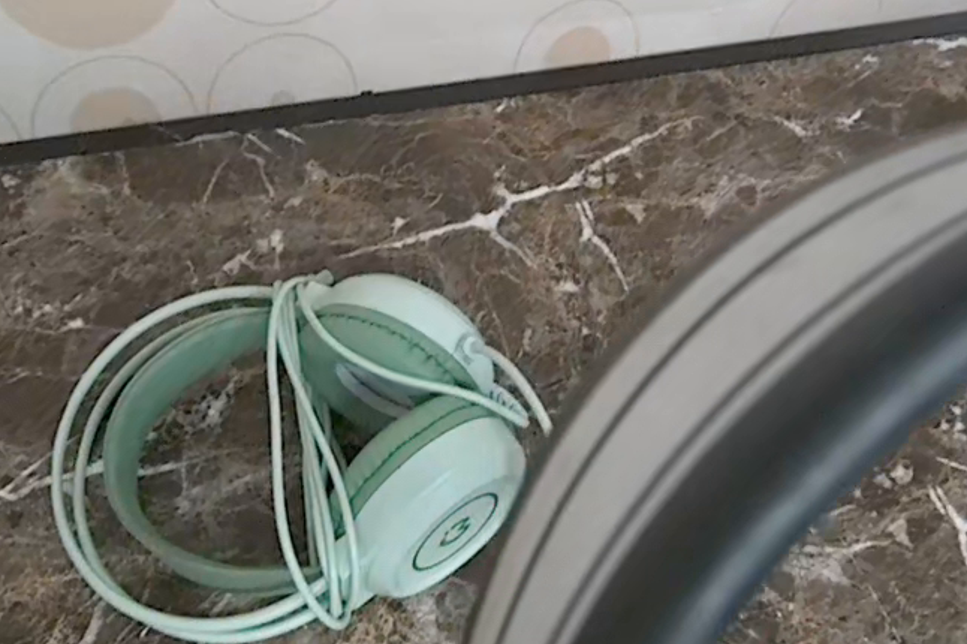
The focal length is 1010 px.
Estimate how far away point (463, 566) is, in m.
0.531
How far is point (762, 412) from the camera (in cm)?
6.5
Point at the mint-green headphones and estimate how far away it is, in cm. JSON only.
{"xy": [373, 352], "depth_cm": 48.2}
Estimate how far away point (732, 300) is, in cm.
8.0
